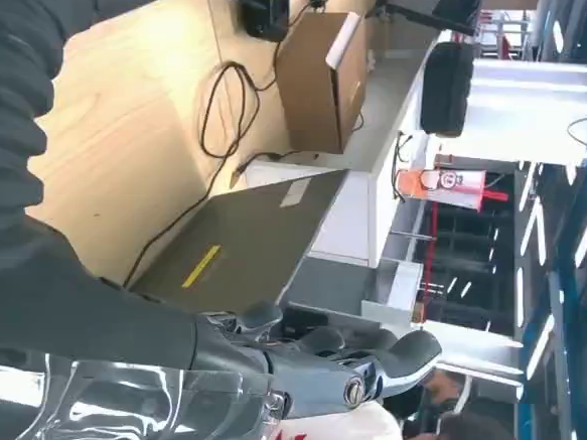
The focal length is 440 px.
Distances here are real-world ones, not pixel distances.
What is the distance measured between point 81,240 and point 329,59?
21.67 inches

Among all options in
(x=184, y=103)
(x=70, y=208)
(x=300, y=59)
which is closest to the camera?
(x=70, y=208)

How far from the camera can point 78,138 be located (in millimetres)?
473

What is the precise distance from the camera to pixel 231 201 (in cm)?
65.7

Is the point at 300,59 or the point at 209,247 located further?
the point at 300,59

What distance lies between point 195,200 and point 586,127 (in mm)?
4172

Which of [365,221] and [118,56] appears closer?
[118,56]

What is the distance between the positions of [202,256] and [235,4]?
413mm

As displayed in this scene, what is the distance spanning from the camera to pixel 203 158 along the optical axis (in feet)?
2.268

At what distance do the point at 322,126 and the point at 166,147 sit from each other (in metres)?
0.408

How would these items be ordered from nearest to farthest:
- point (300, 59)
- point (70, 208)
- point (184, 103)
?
point (70, 208)
point (184, 103)
point (300, 59)

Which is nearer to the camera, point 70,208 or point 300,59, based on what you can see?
point 70,208

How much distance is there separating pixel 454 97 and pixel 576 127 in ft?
11.271

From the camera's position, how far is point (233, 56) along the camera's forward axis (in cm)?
72.3

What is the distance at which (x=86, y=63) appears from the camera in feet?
1.541

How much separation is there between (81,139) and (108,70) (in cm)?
8.4

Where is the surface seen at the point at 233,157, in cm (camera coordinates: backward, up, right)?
(-76.9, 10.8, -10.2)

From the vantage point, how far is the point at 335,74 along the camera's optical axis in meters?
0.827

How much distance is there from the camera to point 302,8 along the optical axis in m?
0.942

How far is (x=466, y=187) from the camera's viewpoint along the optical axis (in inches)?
33.30

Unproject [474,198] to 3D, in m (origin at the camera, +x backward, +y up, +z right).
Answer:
(-0.855, 0.043, 0.370)

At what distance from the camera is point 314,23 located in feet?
2.993

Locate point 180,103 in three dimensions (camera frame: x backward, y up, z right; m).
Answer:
(-0.620, 0.161, -0.153)
